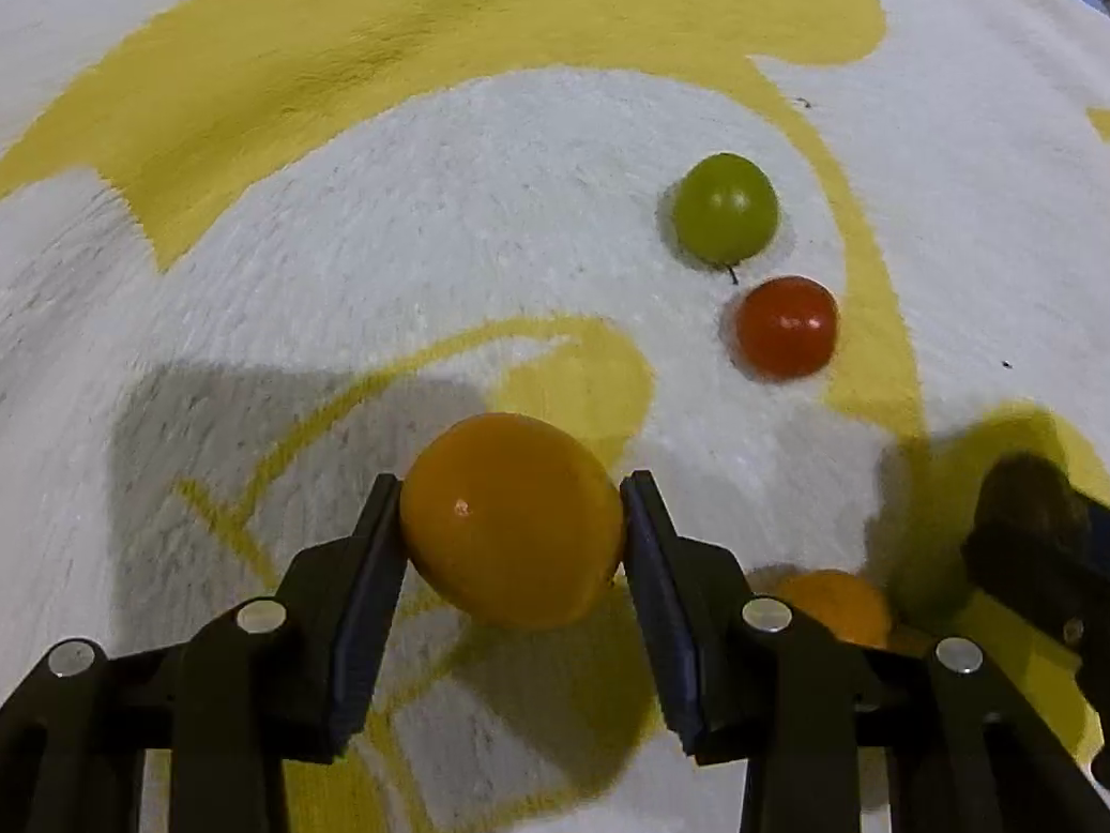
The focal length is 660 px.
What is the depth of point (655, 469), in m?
0.161
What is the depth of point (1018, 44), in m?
0.236
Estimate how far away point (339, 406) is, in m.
0.155
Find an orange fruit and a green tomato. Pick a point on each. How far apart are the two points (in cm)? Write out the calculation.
Orange fruit: at (508, 521), depth ≈ 10.0 cm
Green tomato: at (726, 208), depth ≈ 16.2 cm
Offset in the image plane ≈ 8.2 cm
Depth offset = 16.2 - 10.0 = 6.2 cm
Straight-line distance = √(offset in the image plane² + depth offset²) = √(8.2² + 6.2²) = 10.3 cm
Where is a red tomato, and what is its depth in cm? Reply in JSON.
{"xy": [787, 324], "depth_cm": 15.6}
